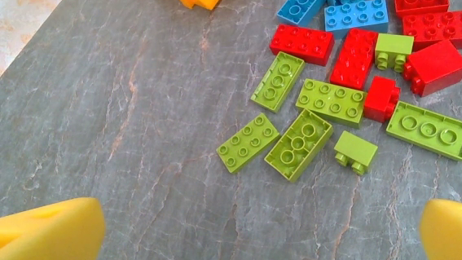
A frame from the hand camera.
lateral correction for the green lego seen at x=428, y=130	Right
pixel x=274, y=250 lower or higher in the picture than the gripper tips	Lower
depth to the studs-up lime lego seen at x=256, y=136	13.0 inches
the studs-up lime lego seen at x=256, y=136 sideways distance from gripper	Left by 0.2 inches
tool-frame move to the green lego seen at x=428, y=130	Right by 5.8 inches, down by 3.0 inches, forward by 6.7 inches
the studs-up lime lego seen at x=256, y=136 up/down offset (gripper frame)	Down by 4.4 inches
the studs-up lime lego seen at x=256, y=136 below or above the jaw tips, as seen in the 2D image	Above
